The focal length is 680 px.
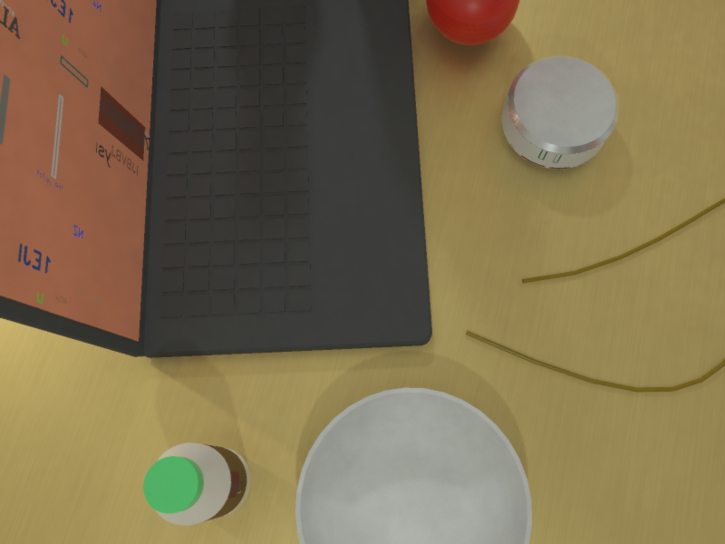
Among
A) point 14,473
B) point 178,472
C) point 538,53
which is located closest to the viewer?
point 178,472

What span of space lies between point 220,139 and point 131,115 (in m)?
0.068

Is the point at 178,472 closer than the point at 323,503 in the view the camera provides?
Yes

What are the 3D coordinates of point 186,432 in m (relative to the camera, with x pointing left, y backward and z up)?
(0.127, -0.487, -0.115)

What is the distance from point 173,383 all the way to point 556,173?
1.104ft

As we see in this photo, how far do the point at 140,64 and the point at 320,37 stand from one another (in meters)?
0.147

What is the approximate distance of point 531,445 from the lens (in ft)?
1.572

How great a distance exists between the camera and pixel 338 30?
56.5 centimetres

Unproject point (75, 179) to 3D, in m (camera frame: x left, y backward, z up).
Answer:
(0.182, -0.429, 0.059)

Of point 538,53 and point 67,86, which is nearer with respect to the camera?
point 67,86

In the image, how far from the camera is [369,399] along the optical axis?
452 mm

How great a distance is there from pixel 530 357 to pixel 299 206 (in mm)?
207

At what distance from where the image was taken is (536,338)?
501 mm

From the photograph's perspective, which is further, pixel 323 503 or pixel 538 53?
pixel 538 53

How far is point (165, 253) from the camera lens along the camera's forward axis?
1.680ft

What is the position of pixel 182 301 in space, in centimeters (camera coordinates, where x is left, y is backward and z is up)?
(13.3, -50.1, -2.2)

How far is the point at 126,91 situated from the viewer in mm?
503

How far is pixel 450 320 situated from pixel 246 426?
0.169m

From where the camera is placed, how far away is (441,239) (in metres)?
0.524

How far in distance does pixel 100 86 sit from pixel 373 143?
0.668ft

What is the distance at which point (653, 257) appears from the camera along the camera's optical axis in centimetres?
51.6

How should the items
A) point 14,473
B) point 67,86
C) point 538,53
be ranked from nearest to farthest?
point 67,86 → point 14,473 → point 538,53

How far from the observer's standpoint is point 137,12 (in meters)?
0.532
